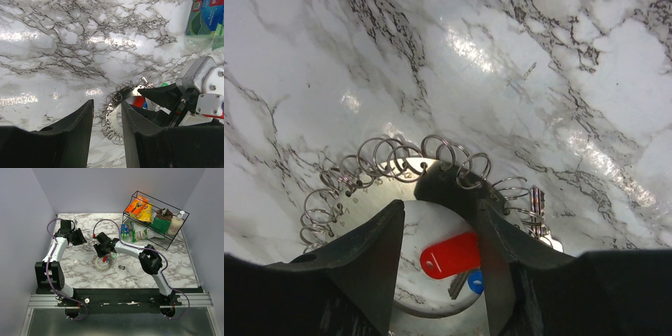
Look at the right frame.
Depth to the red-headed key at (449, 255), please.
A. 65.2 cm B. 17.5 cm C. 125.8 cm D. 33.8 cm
B. 17.5 cm
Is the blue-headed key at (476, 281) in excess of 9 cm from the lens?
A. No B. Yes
B. Yes
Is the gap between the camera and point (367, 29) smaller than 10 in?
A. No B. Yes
B. Yes
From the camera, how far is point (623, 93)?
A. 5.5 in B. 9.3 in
A. 5.5 in
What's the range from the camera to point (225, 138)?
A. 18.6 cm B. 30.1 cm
A. 18.6 cm
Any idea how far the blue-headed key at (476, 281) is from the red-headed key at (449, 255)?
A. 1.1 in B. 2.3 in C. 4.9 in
A. 1.1 in
